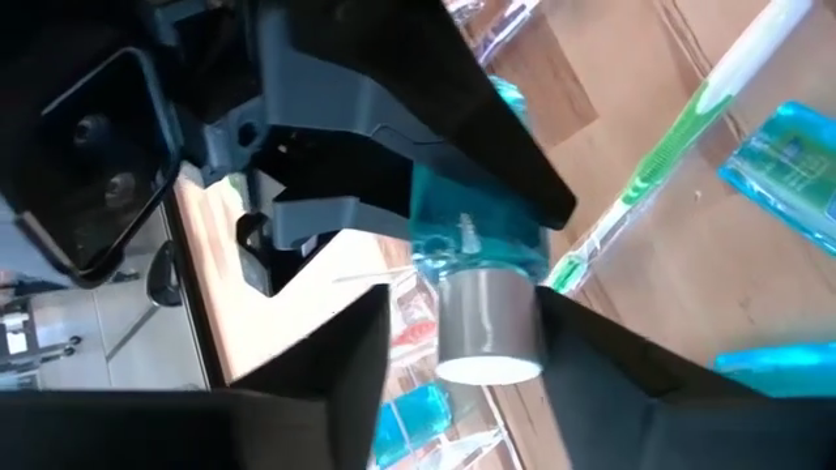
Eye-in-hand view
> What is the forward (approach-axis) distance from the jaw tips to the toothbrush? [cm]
8.4 centimeters ahead.
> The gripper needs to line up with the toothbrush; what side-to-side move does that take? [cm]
12.6 centimeters to the right, approximately.
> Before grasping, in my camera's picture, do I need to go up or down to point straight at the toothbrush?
Up from the camera's view.
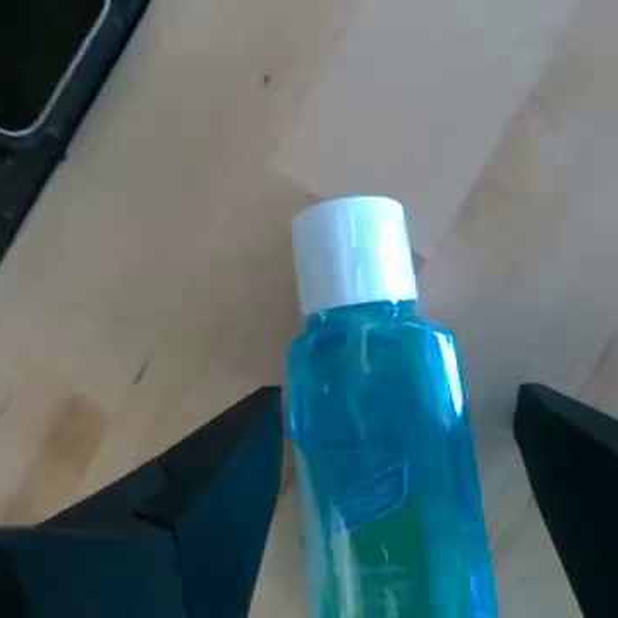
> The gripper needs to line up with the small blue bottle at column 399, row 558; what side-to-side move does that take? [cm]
0.4 centimeters to the left, approximately.
